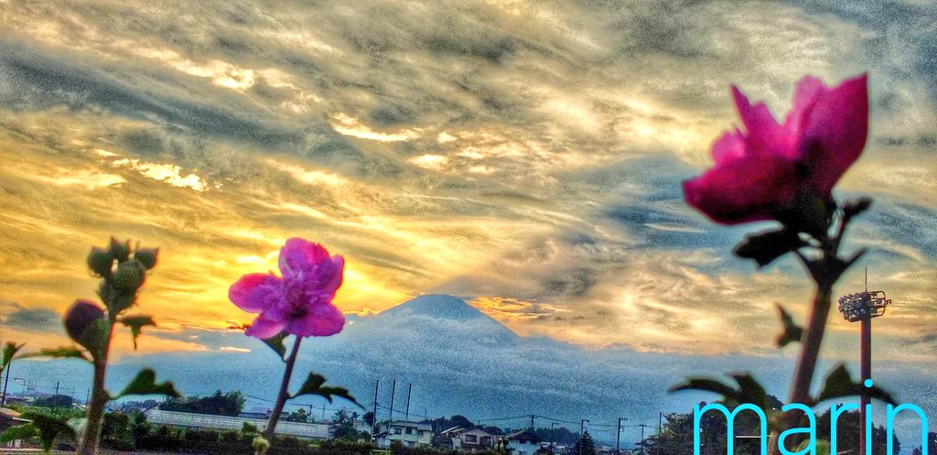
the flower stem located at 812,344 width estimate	8 mm
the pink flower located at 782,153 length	85 mm
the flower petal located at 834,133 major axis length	50 mm
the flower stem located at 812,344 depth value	486 mm
